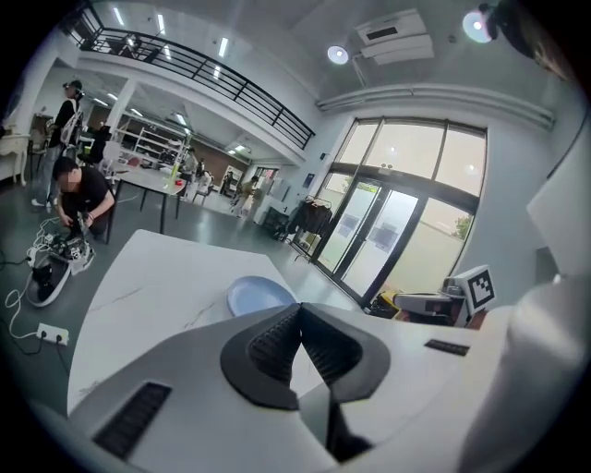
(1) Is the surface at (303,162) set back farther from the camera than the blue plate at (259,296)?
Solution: yes
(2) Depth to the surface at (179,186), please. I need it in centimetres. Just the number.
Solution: 136.6
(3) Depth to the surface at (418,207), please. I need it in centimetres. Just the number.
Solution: 207.3
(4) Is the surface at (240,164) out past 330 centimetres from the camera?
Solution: yes
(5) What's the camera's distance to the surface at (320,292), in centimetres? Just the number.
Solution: 235.6
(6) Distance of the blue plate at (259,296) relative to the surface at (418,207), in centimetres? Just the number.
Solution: 294.6
